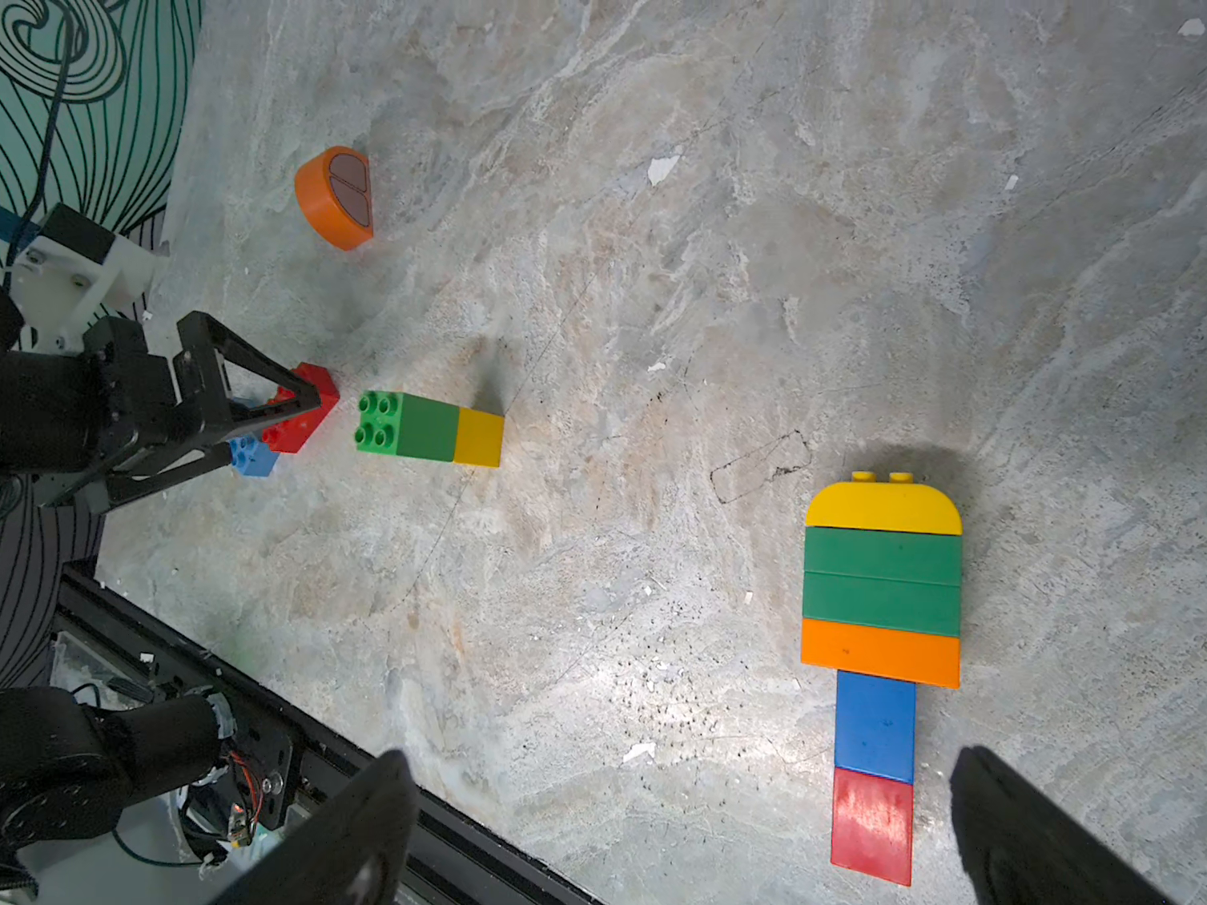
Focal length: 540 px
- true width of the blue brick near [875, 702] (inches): 1.2
